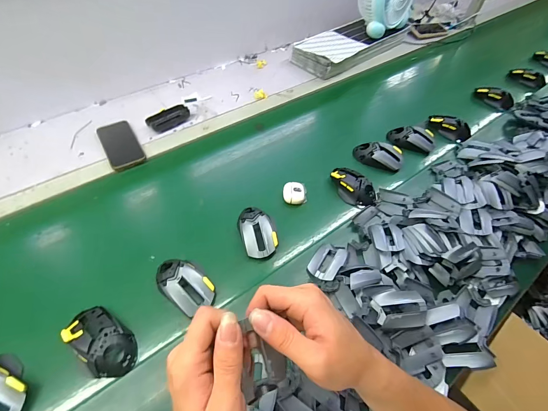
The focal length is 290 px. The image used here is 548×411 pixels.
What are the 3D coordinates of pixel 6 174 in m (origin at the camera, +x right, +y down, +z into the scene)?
(-0.588, -0.068, 0.633)

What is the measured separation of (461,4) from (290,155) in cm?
111.9

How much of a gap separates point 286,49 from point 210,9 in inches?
11.86

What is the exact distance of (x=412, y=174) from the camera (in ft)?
2.328

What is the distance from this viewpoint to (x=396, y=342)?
1.442 ft

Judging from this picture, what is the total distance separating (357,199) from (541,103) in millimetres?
700

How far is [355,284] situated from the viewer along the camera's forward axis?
0.480 metres

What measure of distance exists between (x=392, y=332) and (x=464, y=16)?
1354 mm

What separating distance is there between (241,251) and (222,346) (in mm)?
338

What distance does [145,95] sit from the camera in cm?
81.0

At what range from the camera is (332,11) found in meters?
1.066

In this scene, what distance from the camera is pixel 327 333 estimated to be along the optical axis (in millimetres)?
226

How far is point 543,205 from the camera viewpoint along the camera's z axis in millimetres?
617

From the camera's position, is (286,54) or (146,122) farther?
(286,54)

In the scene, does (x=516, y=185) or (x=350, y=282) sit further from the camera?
(x=516, y=185)

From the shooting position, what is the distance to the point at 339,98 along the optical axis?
910mm

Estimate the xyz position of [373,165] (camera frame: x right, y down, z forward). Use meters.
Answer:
(0.246, -0.098, 0.708)

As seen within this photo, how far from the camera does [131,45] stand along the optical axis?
37.01 inches

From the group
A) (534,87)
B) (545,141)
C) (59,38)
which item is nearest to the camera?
(545,141)

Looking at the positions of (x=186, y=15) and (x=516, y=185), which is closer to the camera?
(x=516, y=185)

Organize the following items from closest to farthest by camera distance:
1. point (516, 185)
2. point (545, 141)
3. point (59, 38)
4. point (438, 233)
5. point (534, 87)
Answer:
point (438, 233), point (516, 185), point (545, 141), point (59, 38), point (534, 87)

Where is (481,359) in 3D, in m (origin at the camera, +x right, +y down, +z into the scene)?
(0.317, 0.235, 0.438)

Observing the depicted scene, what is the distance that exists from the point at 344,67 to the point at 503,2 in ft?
4.563
